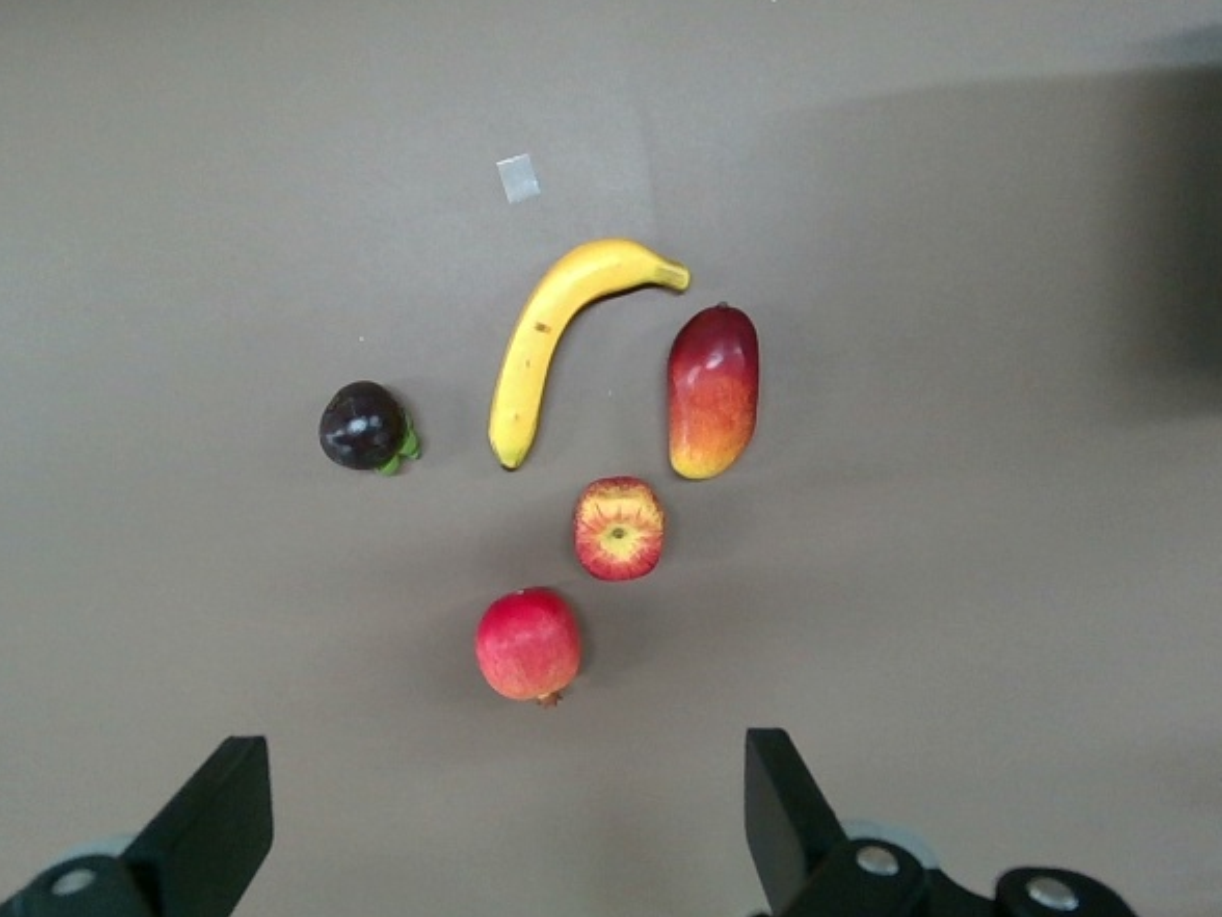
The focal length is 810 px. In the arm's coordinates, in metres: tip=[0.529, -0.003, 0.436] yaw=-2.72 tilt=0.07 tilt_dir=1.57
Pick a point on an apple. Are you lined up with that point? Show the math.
Apple: pixel (620, 510)
Where the gripper would land: (566, 438)
Error right in the image: about 0.037 m
Error up in the image: about -0.042 m
Image right, in the arm's axes = (cos(yaw), sin(yaw)) = (cos(-2.72), sin(-2.72)) = (-0.912, -0.409)
Image up, in the arm's axes = (-sin(yaw), cos(yaw)) = (0.409, -0.912)
Move = error right * image right + error up * image up = 0.037 * (-0.912, -0.409) + (-0.042) * (0.409, -0.912) = (-0.051, 0.023) m
Goal = tip + move = (0.529, -0.003) + (-0.051, 0.023) = (0.478, 0.020) m
Distance to move = sqrt((-0.051)^2 + 0.023^2) = 0.056 m
Lined up (within 0.02 m)? 0.056 >= 0.02, so no
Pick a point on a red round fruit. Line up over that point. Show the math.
Red round fruit: pixel (526, 643)
Where the gripper would land: (566, 438)
Error right in the image: about -0.030 m
Error up in the image: about -0.135 m
Image right, in the arm's axes = (cos(yaw), sin(yaw)) = (cos(-2.72), sin(-2.72)) = (-0.912, -0.409)
Image up, in the arm's axes = (-sin(yaw), cos(yaw)) = (0.409, -0.912)
Move = error right * image right + error up * image up = -0.030 * (-0.912, -0.409) + (-0.135) * (0.409, -0.912) = (-0.028, 0.135) m
Goal = tip + move = (0.529, -0.003) + (-0.028, 0.135) = (0.501, 0.132) m
Distance to move = sqrt((-0.028)^2 + 0.135^2) = 0.138 m
Lined up already (within 0.02 m)? 0.138 >= 0.02, so no
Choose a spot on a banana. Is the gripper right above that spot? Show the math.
Banana: pixel (601, 269)
Where the gripper would land: (566, 438)
Error right in the image: about 0.027 m
Error up in the image: about 0.122 m
Image right, in the arm's axes = (cos(yaw), sin(yaw)) = (cos(-2.72), sin(-2.72)) = (-0.912, -0.409)
Image up, in the arm's axes = (-sin(yaw), cos(yaw)) = (0.409, -0.912)
Move = error right * image right + error up * image up = 0.027 * (-0.912, -0.409) + 0.122 * (0.409, -0.912) = (0.025, -0.122) m
Goal = tip + move = (0.529, -0.003) + (0.025, -0.122) = (0.554, -0.125) m
Distance to move = sqrt(0.025^2 + (-0.122)^2) = 0.125 m
Lined up (within 0.02 m)? 0.125 >= 0.02, so no
